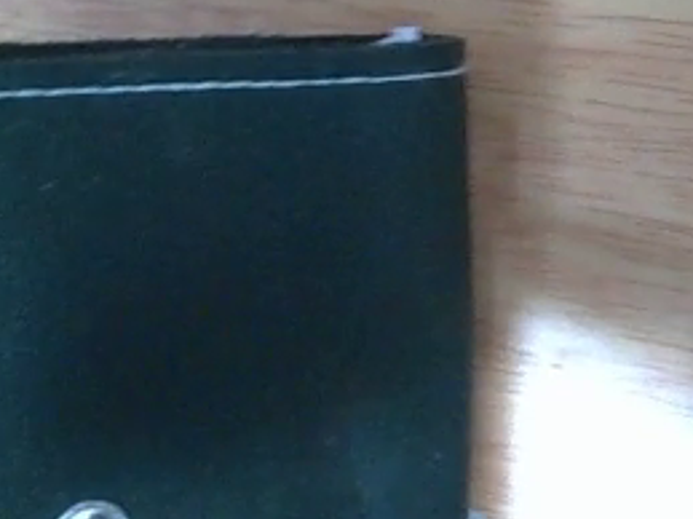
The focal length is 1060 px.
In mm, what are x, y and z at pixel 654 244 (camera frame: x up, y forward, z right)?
(2, 124, 35)

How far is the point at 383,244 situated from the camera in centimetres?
11.8

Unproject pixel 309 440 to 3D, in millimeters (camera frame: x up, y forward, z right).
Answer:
(-21, 120, -4)

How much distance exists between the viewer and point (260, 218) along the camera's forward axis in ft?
0.368

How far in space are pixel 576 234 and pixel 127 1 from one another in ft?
0.229

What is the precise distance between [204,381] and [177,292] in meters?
0.011

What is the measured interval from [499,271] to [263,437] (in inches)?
1.44

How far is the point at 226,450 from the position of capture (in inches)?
4.64

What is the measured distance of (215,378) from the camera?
0.116 metres

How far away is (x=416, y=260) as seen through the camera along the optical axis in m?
0.120

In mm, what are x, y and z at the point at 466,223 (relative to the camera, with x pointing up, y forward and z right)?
(4, 126, 14)

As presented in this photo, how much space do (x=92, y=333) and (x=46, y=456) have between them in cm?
1.5

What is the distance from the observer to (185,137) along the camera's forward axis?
0.108 meters

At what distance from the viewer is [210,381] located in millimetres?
115

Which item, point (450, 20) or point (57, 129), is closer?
point (57, 129)

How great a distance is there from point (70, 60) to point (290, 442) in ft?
0.159

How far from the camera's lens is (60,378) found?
111 millimetres

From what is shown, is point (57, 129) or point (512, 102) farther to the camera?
point (512, 102)

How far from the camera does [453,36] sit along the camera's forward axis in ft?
0.421
